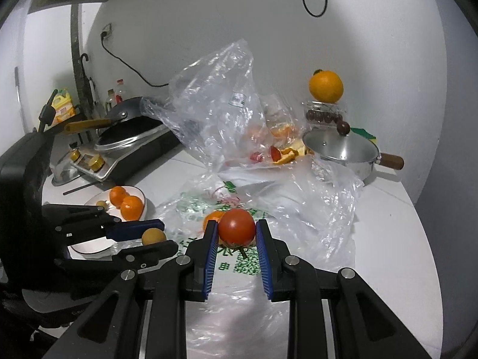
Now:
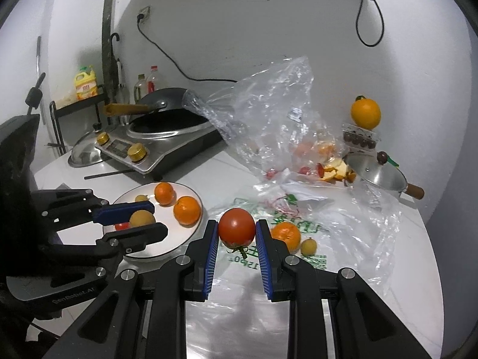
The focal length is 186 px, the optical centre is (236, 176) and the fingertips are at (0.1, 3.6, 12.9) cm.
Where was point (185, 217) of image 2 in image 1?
[128, 215]
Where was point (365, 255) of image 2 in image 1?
[315, 241]
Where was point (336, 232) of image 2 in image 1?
[281, 218]
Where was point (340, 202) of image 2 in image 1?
[288, 183]
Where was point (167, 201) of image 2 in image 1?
[119, 203]
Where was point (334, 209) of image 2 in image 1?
[281, 192]
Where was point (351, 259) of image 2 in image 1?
[301, 247]
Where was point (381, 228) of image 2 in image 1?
[332, 207]
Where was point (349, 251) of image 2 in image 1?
[298, 238]
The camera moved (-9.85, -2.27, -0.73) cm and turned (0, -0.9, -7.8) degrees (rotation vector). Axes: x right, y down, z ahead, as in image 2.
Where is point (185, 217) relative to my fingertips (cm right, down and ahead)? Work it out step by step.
Same point in image 1: (128, 215)
Lens distortion: too large to triangulate
Depth by eye ≈ 26.9 cm
Right of the camera ≈ -7.6 cm
Down from the camera ≈ 6.3 cm
From the fingertips = (right, down, depth) − fingertips = (-7.6, 6.3, 26.9) − (0.1, 3.6, 12.9) = (-7.7, 2.7, 14.0) cm
Between the fingers? no
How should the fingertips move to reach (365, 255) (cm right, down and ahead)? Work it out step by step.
Same point in image 1: (315, 241)
Lens distortion: too large to triangulate
Depth by eye ≈ 20.1 cm
Right of the camera ≈ 18.5 cm
Down from the camera ≈ 11.3 cm
From the fingertips = (right, down, depth) − fingertips = (18.5, 11.3, 20.1) − (0.1, 3.6, 12.9) = (18.4, 7.7, 7.2) cm
Between the fingers? no
